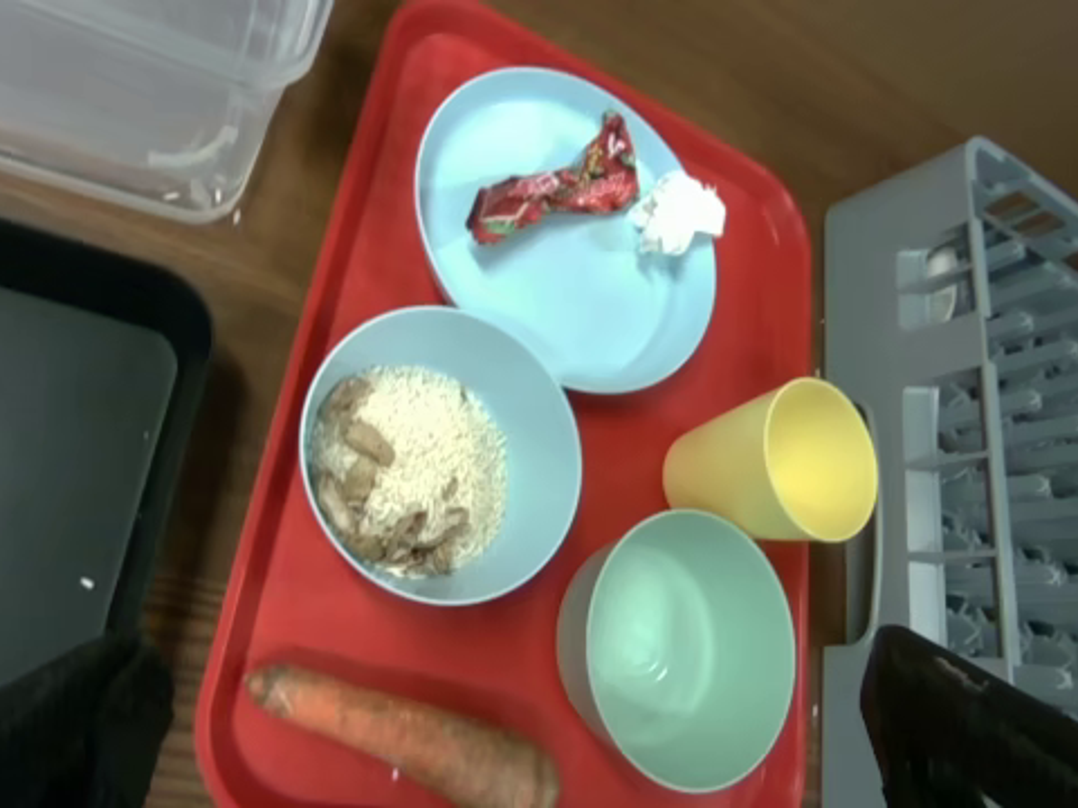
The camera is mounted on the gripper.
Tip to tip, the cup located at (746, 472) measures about 10.0 cm.
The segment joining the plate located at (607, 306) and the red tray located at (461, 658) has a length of 19.9 cm.
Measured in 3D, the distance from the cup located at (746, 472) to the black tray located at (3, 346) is 30.0 cm.
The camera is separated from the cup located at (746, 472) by 32.6 cm.
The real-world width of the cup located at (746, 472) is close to 6.7 cm.
